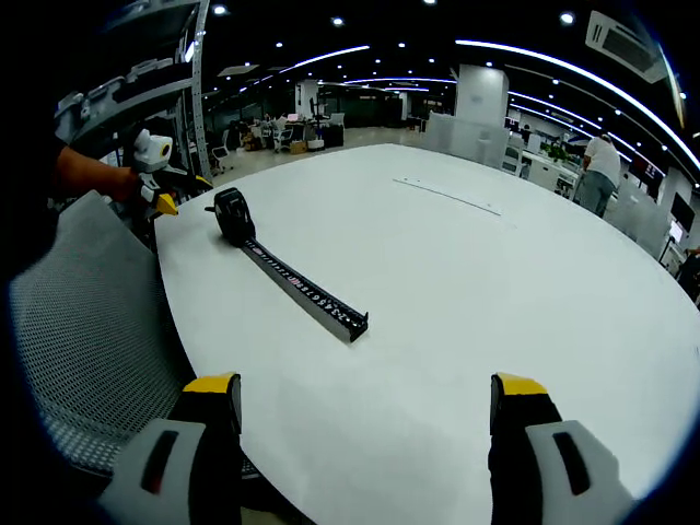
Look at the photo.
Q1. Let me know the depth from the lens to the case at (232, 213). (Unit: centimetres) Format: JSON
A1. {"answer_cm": 32.1}

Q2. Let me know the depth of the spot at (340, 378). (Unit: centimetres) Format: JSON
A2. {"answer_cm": 18.5}

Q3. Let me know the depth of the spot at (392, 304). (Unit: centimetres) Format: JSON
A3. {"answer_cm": 25.4}

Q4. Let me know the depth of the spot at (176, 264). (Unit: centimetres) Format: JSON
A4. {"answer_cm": 30.9}

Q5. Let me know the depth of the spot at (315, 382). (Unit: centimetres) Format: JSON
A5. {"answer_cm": 18.2}

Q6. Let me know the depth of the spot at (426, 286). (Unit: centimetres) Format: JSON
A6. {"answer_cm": 27.8}

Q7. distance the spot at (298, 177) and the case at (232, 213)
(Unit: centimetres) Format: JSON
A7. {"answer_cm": 35.9}

